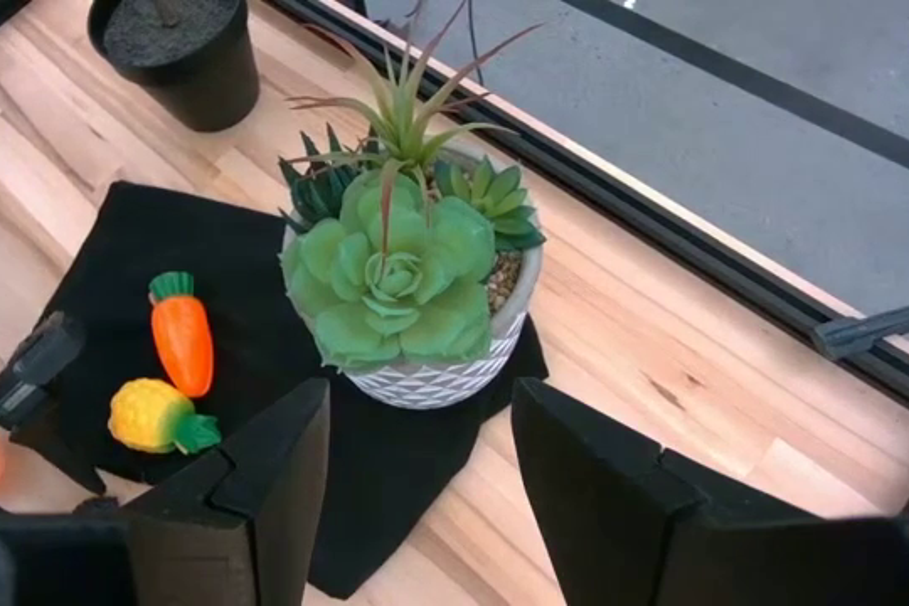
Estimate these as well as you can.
From the camera's view, which side of the gripper is the carrot located at (182, 337) not on, right or left?
Right
If a perception system reported the carrot located at (182, 337)'s side relative to the gripper in the camera view with left and right swapped by a bug, which side would it report, left or right?
Right
